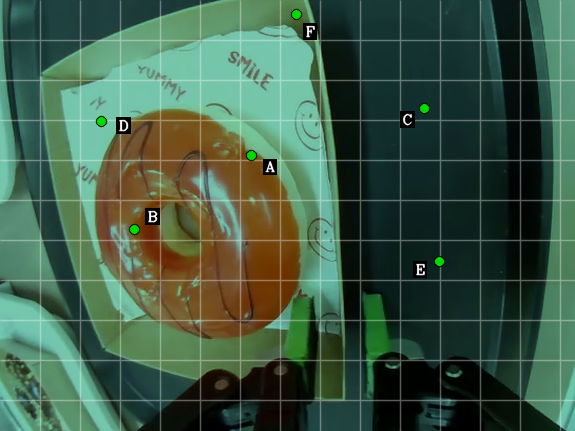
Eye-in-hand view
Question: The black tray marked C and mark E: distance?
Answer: 60 mm

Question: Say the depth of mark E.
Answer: 143 mm

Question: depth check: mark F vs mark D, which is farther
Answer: Mark D

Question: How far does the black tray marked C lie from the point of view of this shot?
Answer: 128 mm

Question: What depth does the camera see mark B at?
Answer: 144 mm

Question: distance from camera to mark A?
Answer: 128 mm

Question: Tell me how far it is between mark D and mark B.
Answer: 63 mm

